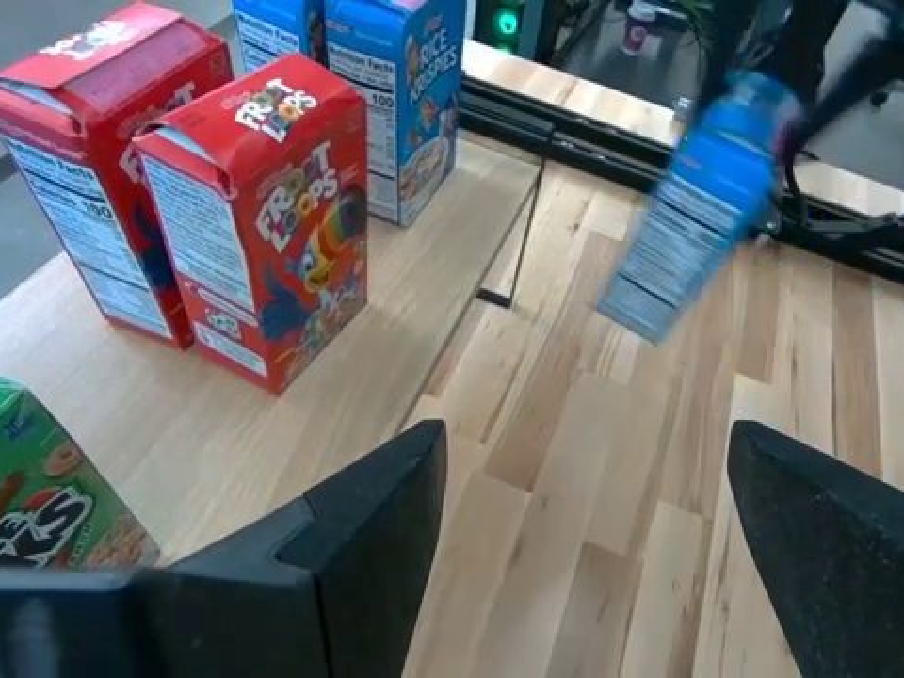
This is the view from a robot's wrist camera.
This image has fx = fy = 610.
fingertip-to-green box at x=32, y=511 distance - 15.3 cm.
